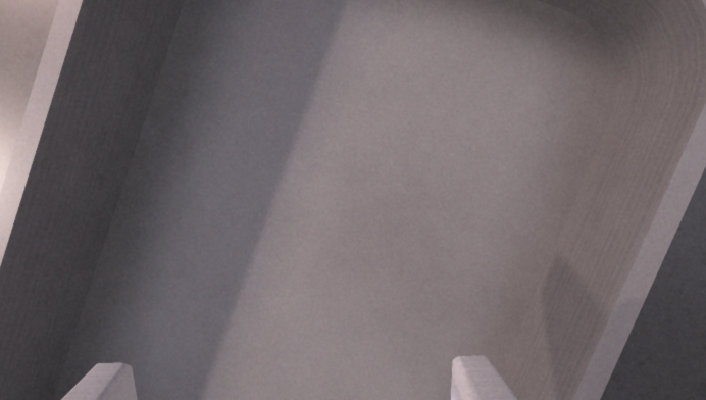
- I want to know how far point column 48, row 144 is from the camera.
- About 16.5 centimeters.
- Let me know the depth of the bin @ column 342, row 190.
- About 22.0 centimeters.
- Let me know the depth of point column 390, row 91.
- About 21.6 centimeters.
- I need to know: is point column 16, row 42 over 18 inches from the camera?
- No.
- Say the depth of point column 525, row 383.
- About 19.4 centimeters.
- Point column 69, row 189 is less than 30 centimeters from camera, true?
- Yes.
